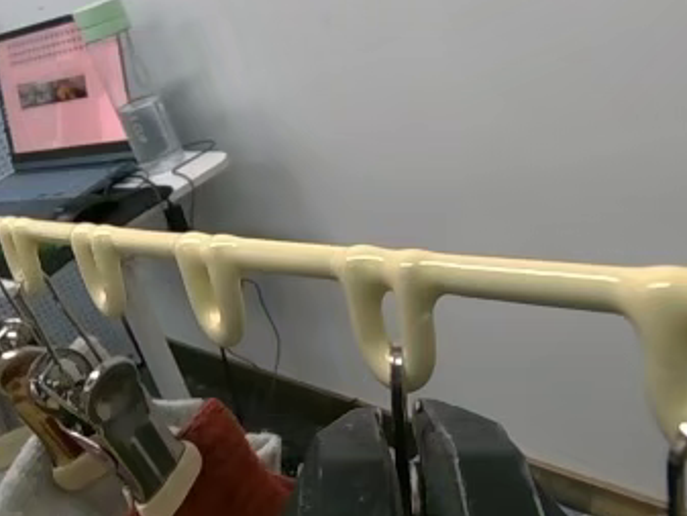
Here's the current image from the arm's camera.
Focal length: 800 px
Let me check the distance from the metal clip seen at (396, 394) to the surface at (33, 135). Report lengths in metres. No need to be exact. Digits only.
1.4
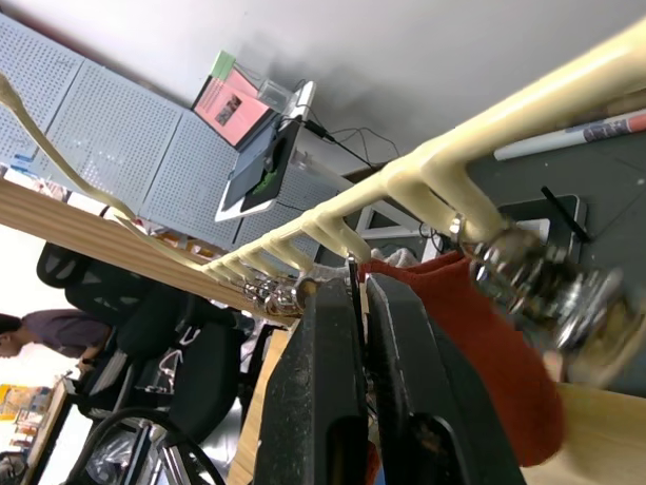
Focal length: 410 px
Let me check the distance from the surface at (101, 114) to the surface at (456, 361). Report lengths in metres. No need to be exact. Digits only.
1.8
